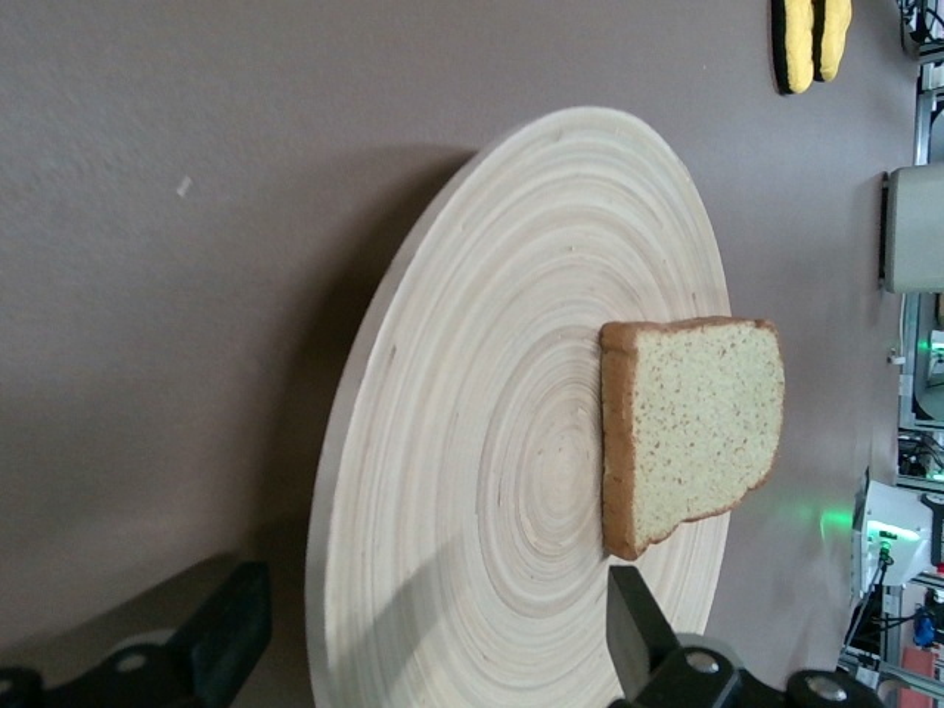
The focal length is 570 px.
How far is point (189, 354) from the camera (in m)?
0.145
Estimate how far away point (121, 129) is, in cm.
13.1
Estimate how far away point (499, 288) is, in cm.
20.1
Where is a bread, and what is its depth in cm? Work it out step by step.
Pixel: (693, 387)
Edges: (692, 320), (693, 520)
Apparent span = √((693 - 692)² + (520 - 320)²) = 200 px
Actual span ≈ 10.6 cm
Distance = focal length × actual span / apparent span = 570 × 10.6 / 200 = 30.2 cm
